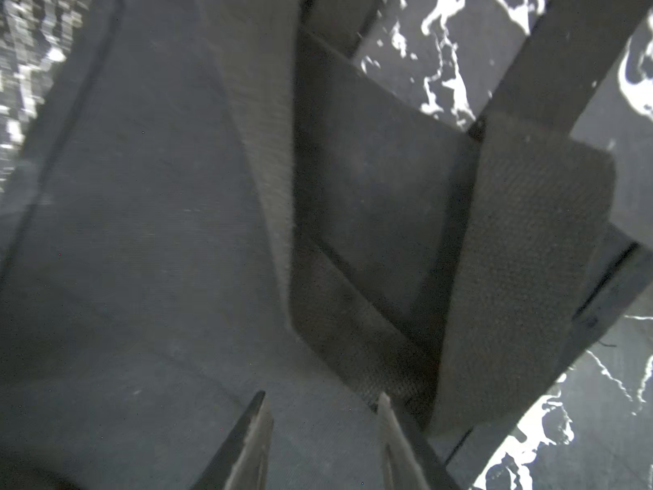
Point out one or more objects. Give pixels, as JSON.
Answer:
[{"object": "webbing handles", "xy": [531, 254]}]

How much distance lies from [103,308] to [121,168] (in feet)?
0.231

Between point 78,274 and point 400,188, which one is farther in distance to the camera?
point 78,274

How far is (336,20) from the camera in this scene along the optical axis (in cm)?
13.8

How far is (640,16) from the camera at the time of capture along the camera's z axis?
12.7 cm

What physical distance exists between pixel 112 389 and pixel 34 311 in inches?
2.32

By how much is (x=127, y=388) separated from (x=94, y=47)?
16.7 centimetres

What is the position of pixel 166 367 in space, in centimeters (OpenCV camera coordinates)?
(-8.6, 6.1, 14.6)

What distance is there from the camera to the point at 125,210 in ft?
0.477

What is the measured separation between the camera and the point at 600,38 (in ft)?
0.422

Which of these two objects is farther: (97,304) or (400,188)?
(97,304)

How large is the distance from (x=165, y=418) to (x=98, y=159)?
0.134 metres

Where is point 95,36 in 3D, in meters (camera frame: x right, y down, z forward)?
(-0.118, -0.099, 0.141)

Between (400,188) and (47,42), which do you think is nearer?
(400,188)

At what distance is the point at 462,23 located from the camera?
13.3 centimetres

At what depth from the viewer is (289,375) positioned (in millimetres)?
146

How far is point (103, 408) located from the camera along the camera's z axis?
147 mm

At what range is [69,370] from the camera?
0.147 meters
